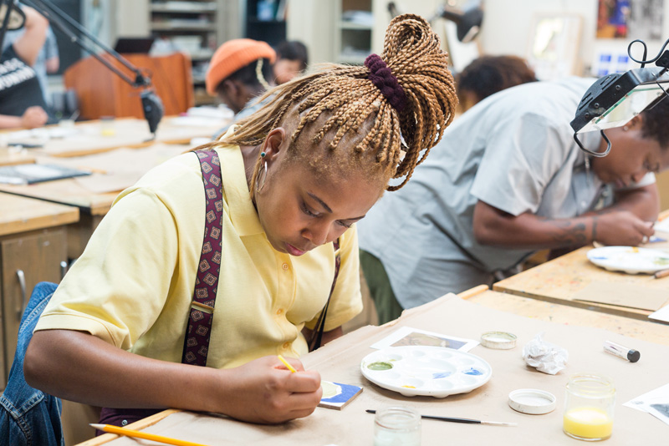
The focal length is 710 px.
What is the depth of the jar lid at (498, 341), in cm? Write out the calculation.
Opposite edges: (480, 339), (516, 341)
True size across the line of sight ≈ 6.8 cm
Size in pixels = √((516 - 480)² + (341 - 339)²) = 36 px
Depth = focal length · true size / size in pixels = 710 · 6.8 / 36 = 134.1 cm
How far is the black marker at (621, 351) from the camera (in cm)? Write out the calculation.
Opposite edges: (603, 346), (639, 358)
True size across the line of sight ≈ 7.0 cm
Size in pixels = √((639 - 603)² + (358 - 346)²) = 38 px
Depth = focal length · true size / size in pixels = 710 · 7.0 / 38 = 130.8 cm
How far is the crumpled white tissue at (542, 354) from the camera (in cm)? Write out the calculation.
Opposite edges: (525, 344), (564, 369)
True size across the line of sight ≈ 7.8 cm
Size in pixels = √((564 - 525)² + (369 - 344)²) = 46 px
Depth = focal length · true size / size in pixels = 710 · 7.8 / 46 = 120.4 cm
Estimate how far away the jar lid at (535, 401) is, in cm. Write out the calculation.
Opposite edges: (508, 401), (556, 401)
True size across the line of sight ≈ 7.5 cm
Size in pixels = 556 - 508 = 48 px
Depth = focal length · true size / size in pixels = 710 · 7.5 / 48 = 110.9 cm
